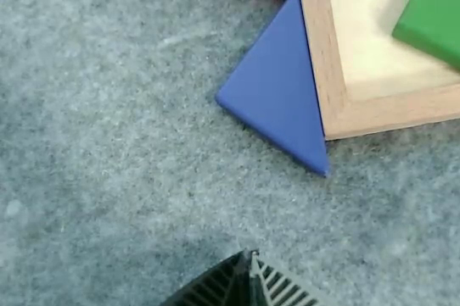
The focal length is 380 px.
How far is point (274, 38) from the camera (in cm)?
12.9
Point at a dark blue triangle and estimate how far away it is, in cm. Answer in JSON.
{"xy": [283, 93], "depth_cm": 12.8}
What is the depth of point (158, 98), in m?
0.140
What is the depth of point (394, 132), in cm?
13.3
